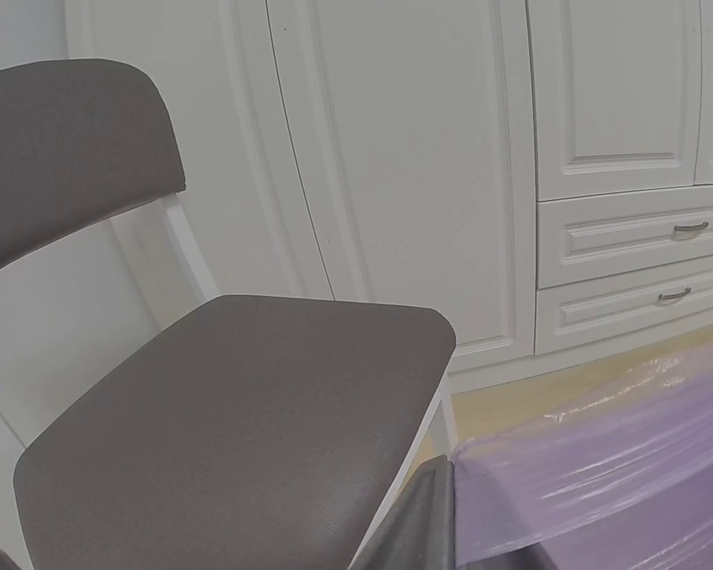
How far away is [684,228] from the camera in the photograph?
0.501 metres

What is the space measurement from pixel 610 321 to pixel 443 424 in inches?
22.59

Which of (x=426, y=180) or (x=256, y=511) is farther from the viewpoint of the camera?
(x=426, y=180)

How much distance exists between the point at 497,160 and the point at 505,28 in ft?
0.720

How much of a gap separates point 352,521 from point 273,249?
1.681 feet

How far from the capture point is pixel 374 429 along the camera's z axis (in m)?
0.211

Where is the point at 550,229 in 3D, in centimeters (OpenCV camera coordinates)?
(35.6, -10.8, 55.3)

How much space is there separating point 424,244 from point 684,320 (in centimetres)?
77.1

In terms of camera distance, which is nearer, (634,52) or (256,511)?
(256,511)

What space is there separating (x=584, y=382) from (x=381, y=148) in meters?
0.694

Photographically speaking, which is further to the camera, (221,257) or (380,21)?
(221,257)

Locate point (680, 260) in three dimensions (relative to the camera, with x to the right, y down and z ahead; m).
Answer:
(0.736, -0.063, 0.543)

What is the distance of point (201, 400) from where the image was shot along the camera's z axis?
0.926 ft

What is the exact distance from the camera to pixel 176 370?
33.8cm

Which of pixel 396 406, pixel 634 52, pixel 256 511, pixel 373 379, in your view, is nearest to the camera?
pixel 256 511

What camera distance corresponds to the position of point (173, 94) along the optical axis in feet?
1.655

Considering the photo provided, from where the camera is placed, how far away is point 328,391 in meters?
0.254

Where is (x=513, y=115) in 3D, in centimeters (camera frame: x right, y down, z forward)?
(24.3, -28.3, 47.5)

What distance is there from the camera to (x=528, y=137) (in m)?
0.487

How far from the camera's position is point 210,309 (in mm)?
455

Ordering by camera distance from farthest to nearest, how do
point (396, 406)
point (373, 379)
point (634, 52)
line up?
point (634, 52) → point (373, 379) → point (396, 406)

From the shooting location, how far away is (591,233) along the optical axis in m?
0.545

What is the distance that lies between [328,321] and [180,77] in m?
0.480
